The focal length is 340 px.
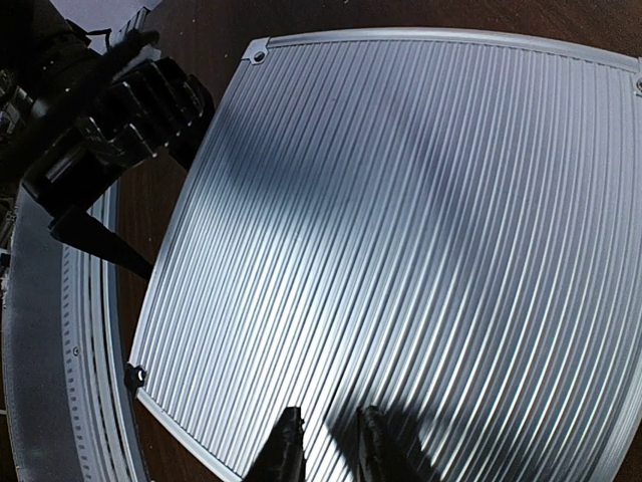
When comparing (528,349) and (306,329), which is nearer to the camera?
(528,349)

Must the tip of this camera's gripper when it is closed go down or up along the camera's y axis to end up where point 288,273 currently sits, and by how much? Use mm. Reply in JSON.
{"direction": "up", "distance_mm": 42}

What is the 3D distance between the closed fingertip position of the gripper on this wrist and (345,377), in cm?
1.5

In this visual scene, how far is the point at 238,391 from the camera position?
4.58 inches

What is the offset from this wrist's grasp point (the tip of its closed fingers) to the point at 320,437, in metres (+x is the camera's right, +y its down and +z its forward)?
(-0.003, 0.010, 0.006)

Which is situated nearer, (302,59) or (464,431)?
(464,431)

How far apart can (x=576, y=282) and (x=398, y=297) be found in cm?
5.4

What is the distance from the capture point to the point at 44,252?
0.362 meters

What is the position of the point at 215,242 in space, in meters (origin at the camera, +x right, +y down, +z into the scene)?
(-0.046, 0.002, 0.138)

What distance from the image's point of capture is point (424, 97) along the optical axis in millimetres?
111

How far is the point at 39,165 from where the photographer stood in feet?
0.384

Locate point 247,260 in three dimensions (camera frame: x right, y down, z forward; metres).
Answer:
(-0.030, 0.008, 0.128)

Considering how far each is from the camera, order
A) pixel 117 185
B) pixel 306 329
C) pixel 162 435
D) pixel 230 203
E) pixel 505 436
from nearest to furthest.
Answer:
pixel 505 436 < pixel 306 329 < pixel 230 203 < pixel 162 435 < pixel 117 185

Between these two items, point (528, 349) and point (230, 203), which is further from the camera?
point (230, 203)

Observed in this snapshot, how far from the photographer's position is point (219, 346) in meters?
0.125

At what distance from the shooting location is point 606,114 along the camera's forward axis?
7.9 cm

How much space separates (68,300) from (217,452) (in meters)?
0.329

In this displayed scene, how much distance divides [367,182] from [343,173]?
10mm

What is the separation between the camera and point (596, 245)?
0.251 ft

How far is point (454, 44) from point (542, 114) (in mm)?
45

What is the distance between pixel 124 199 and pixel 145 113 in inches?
10.55

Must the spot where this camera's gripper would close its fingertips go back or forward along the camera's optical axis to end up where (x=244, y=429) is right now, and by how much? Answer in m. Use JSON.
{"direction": "forward", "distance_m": 0.019}

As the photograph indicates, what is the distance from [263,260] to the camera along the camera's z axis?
0.124m

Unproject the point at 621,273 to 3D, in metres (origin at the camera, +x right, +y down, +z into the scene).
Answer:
(0.085, 0.010, 0.072)

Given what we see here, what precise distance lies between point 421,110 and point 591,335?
0.297ft

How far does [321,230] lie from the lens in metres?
0.117

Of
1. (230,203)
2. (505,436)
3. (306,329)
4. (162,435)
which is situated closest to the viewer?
(505,436)
